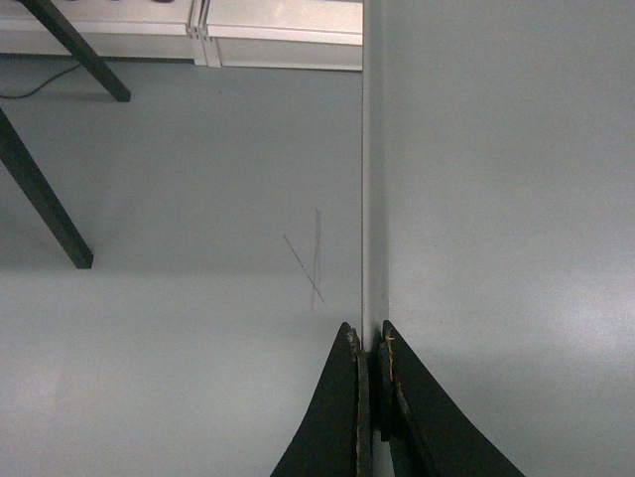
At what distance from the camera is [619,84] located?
0.148 m

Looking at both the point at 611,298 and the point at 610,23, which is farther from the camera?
the point at 610,23

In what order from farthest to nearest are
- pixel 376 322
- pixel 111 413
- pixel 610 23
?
pixel 111 413 > pixel 610 23 > pixel 376 322

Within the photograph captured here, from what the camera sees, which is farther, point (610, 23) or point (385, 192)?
point (610, 23)

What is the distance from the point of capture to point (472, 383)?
10.1 cm

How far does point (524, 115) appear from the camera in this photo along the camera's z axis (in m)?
0.129

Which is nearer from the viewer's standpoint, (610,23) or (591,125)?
(591,125)

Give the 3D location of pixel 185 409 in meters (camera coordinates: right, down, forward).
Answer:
(-0.310, 0.357, 0.870)

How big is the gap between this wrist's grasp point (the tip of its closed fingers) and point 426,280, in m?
0.030

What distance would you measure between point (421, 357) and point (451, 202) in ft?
0.154

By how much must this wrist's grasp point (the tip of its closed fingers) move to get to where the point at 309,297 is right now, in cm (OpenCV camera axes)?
(-5.3, 10.2, 87.9)

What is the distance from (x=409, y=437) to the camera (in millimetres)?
71

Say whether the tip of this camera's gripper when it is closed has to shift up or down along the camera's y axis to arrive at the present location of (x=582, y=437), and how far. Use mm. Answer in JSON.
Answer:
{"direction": "down", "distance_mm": 25}

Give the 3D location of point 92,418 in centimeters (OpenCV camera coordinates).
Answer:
(-50.4, 37.1, 85.5)

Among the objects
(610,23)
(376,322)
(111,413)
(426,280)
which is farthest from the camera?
(111,413)

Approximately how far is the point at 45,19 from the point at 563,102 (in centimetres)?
109.2

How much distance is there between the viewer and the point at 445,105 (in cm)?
13.3

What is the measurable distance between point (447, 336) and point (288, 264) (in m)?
0.913

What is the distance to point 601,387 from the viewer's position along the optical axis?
0.355ft

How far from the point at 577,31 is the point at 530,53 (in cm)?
2.9

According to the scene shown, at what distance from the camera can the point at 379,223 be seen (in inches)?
5.35

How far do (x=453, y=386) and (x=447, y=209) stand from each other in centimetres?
5.1

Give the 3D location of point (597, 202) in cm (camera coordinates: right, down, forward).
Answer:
(8.6, -1.4, 12.6)

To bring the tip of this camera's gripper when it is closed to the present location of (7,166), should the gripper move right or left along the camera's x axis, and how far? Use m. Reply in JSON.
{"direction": "left", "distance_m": 0.609}

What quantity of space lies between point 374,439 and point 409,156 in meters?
0.087

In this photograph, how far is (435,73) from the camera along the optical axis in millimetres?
139

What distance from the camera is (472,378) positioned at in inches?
4.00
